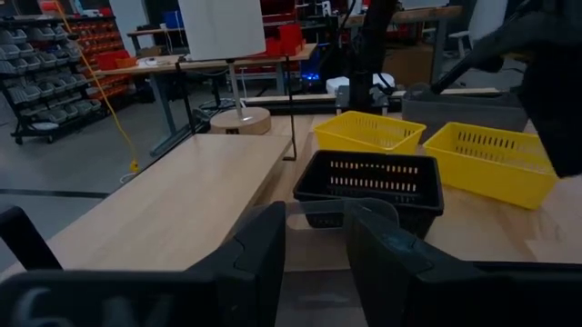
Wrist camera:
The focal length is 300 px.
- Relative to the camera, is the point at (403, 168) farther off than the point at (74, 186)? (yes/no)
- No
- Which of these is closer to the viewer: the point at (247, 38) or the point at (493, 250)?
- The point at (493, 250)
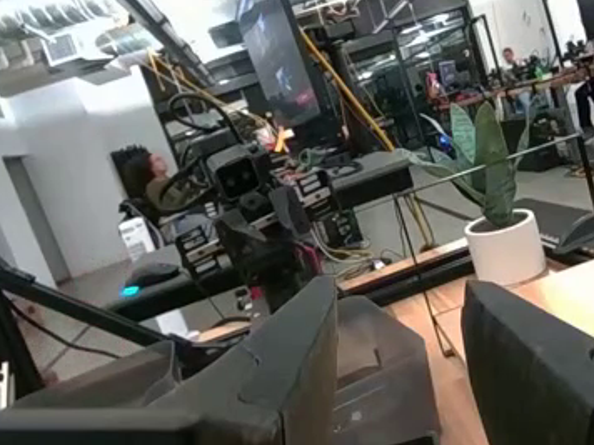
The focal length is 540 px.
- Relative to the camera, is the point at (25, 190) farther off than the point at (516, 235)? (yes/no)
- Yes
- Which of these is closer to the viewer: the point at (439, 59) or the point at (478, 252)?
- The point at (478, 252)
